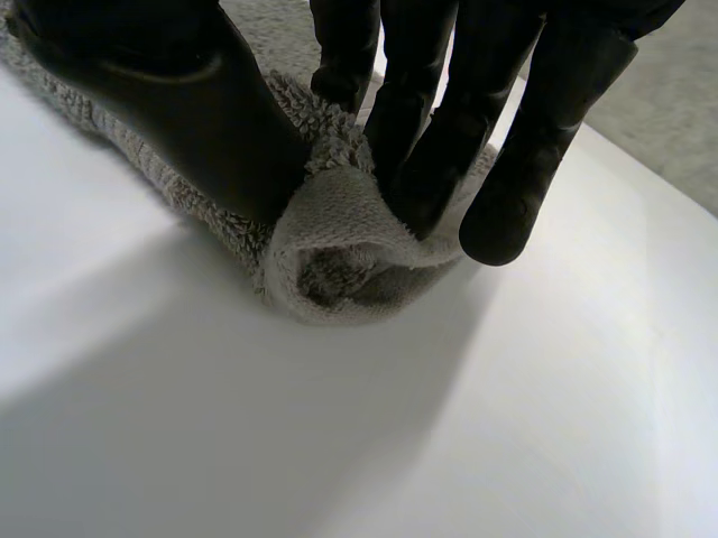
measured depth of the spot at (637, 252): 29.7 cm
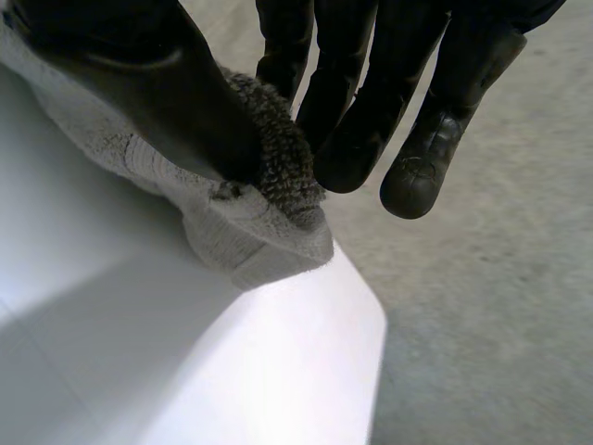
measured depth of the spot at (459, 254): 66.2 cm
